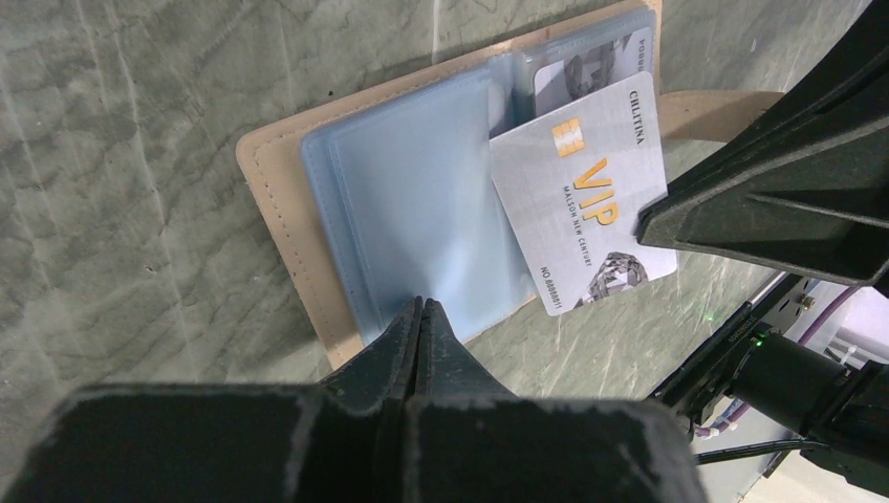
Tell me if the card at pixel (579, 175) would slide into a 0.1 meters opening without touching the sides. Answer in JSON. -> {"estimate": true}
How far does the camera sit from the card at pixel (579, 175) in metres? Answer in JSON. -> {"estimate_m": 0.148}
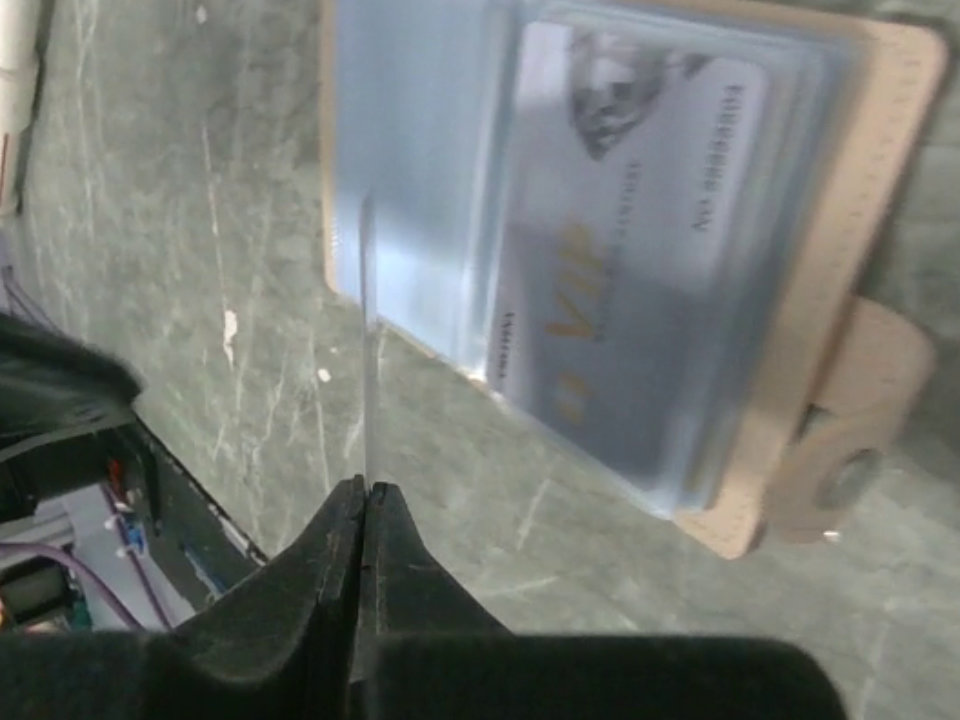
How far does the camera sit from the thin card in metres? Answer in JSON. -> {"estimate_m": 0.143}
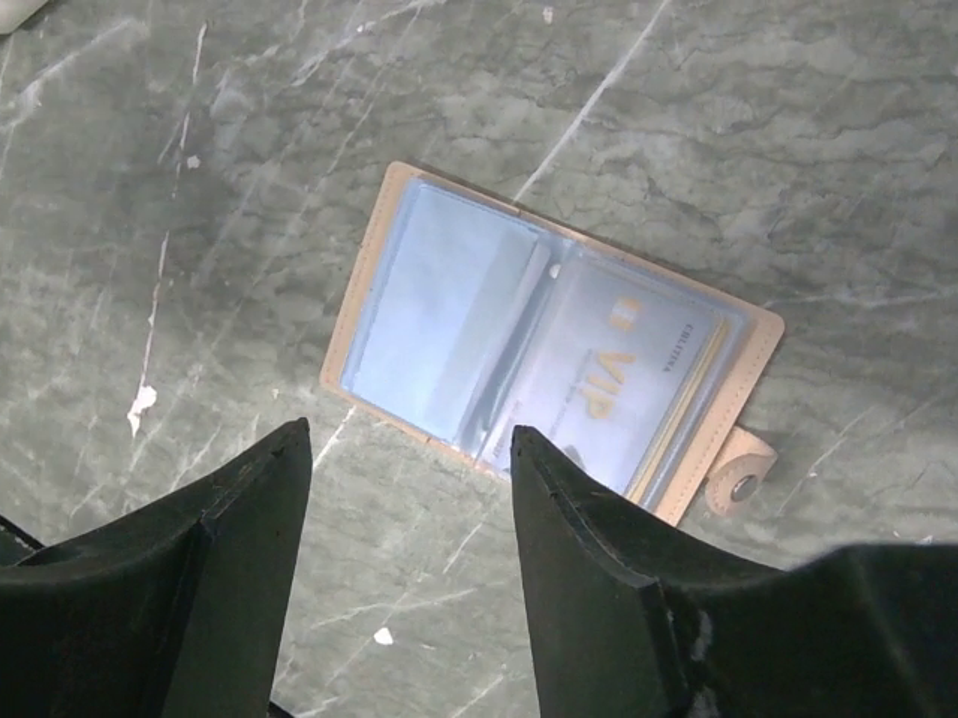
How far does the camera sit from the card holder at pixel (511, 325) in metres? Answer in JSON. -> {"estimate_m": 0.248}
